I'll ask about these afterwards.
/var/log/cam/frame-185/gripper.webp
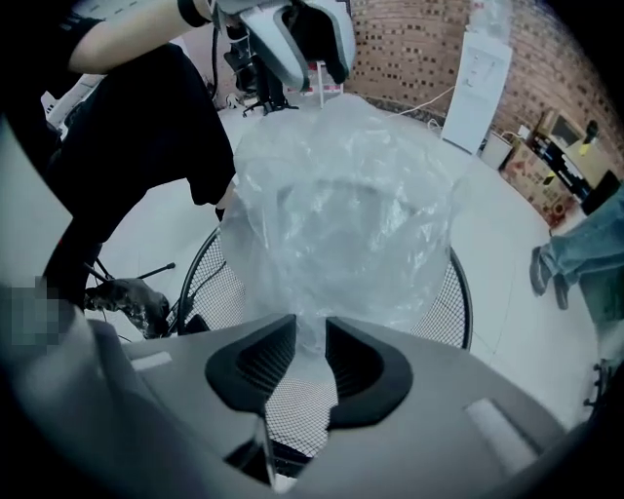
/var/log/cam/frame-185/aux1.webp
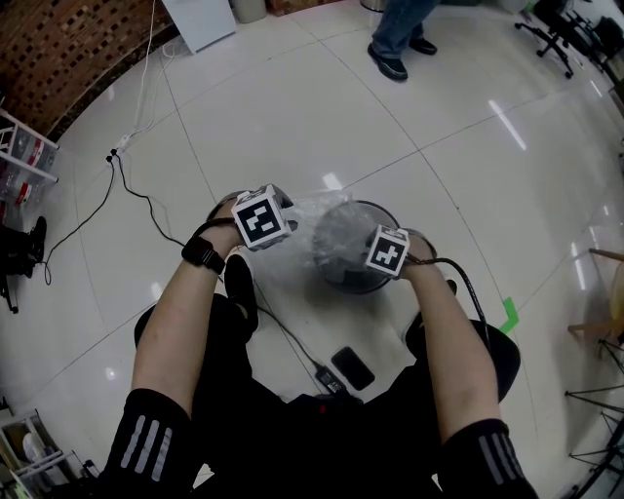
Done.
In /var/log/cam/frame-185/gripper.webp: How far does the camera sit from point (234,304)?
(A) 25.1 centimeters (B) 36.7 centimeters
B
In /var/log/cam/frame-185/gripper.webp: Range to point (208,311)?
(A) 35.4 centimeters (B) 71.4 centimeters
A
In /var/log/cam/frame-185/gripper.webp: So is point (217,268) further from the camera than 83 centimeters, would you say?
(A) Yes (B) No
B
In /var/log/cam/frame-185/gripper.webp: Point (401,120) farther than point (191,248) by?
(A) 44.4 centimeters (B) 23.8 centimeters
A
